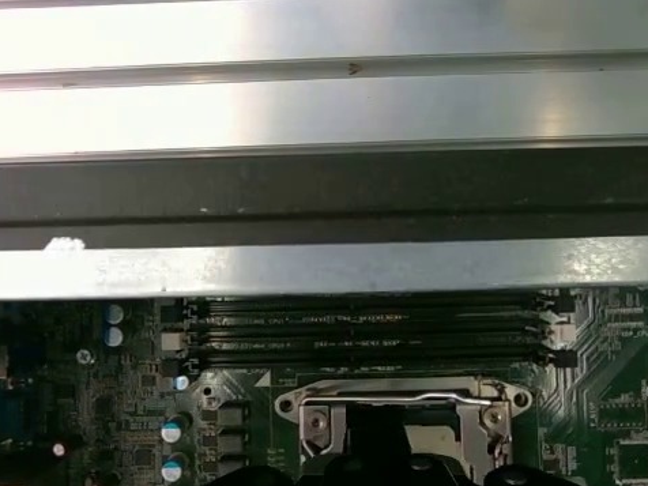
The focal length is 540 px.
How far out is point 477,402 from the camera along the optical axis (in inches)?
8.30

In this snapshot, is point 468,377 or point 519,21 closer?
point 468,377

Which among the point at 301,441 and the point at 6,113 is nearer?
the point at 301,441

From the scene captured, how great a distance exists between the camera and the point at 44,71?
0.252 meters

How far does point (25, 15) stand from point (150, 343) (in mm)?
167

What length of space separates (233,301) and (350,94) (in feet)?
0.356

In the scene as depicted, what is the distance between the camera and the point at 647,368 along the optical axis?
0.214 meters

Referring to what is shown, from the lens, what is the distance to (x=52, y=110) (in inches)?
9.93

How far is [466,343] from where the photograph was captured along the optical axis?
21.6 centimetres

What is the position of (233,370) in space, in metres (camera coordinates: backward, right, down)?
(-0.222, -0.036, 0.052)

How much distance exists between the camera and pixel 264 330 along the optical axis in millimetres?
220

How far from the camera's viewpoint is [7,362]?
20.2cm

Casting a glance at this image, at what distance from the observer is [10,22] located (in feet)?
0.831

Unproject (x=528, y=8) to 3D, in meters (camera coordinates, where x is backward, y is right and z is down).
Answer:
(-0.246, 0.096, -0.110)

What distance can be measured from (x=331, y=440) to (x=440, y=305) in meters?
0.067

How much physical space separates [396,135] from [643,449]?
16.6cm

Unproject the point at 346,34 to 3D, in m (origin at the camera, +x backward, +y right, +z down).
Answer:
(-0.249, 0.011, -0.098)

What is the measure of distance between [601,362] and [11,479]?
22.7 centimetres

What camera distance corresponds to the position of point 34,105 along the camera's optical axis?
25.3cm

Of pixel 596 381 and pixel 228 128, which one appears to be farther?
pixel 228 128

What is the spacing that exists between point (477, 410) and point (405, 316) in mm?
45
